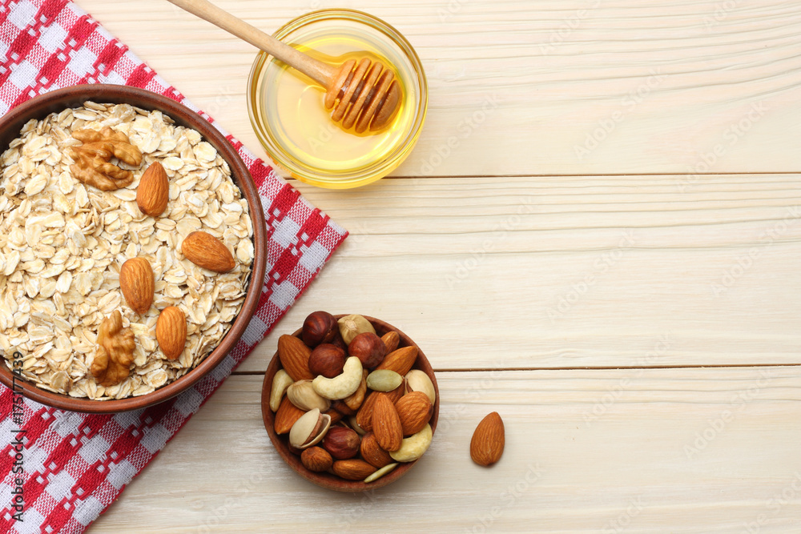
Work out how long the almond at (386, 423) is.
=> About 24 mm
50 mm of clearance, enough for the brown ceramic bowl at (328, 476)?
=> No
Estimate the glass bowl at (308, 116)'s real width, not how big it looks in the image.
=> About 80 mm
Say the depth of the cashew nut at (340, 381).
=> About 352 mm
